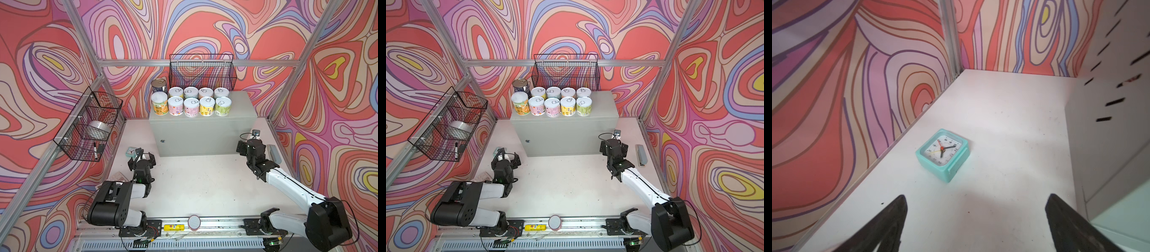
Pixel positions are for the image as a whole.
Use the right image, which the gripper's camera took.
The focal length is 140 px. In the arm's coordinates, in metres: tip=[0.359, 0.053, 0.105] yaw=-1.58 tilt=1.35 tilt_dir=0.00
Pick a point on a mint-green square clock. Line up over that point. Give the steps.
Mint-green square clock: pixel (942, 155)
Where the gripper would land: (980, 244)
Error right in the image ≈ -0.050 m
Error up in the image ≈ 0.093 m
Image right, in the arm's axes = (cos(yaw), sin(yaw)) = (cos(-1.58), sin(-1.58)) = (-0.009, -1.000)
Image up, in the arm's axes = (-sin(yaw), cos(yaw)) = (1.000, -0.009)
Move = error right * image right + error up * image up = -0.050 * (-0.009, -1.000) + 0.093 * (1.000, -0.009) = (0.093, 0.049) m
Goal = tip + move = (0.359, 0.053) + (0.093, 0.049) = (0.452, 0.102) m
Distance to move = sqrt(0.093^2 + 0.049^2) = 0.105 m
Lined up already (within 0.02 m)? 0.105 >= 0.02, so no
